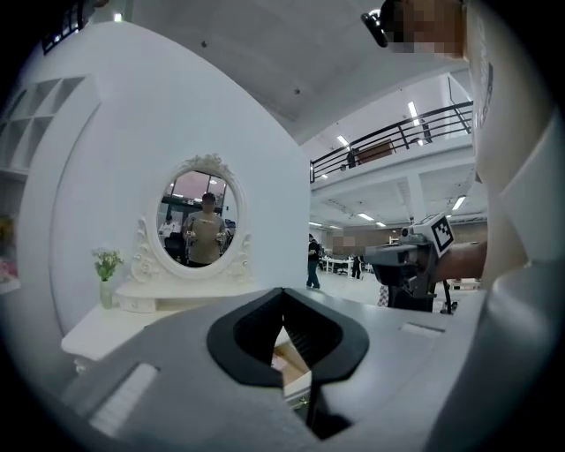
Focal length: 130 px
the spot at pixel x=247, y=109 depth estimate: 0.961 m
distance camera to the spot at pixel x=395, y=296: 0.912 m
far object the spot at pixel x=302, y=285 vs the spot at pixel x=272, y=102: the spot at pixel x=272, y=102
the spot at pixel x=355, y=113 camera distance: 3.318 m
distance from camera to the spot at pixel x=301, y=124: 4.227 m
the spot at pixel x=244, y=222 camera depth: 0.864 m
